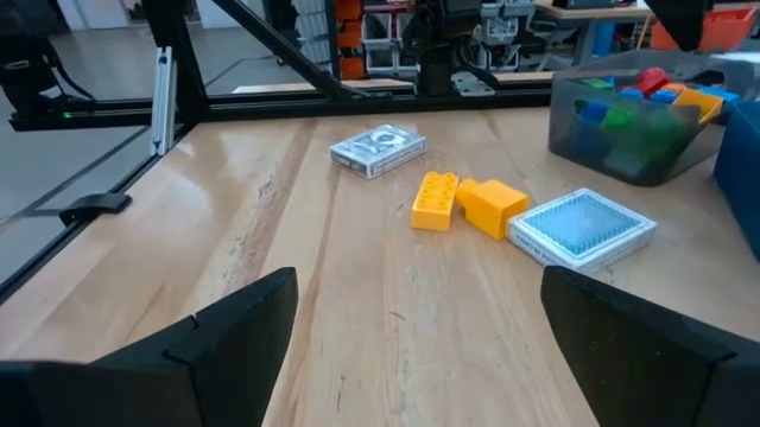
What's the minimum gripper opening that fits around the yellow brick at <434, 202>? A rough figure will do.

about 31 millimetres

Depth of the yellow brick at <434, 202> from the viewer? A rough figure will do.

about 327 millimetres

